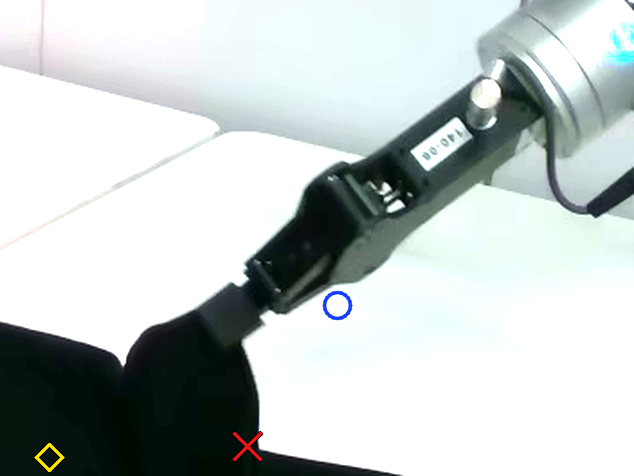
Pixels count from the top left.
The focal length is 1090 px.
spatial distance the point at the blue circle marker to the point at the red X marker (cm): 16
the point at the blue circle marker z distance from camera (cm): 56
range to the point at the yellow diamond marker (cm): 39
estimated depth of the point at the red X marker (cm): 41
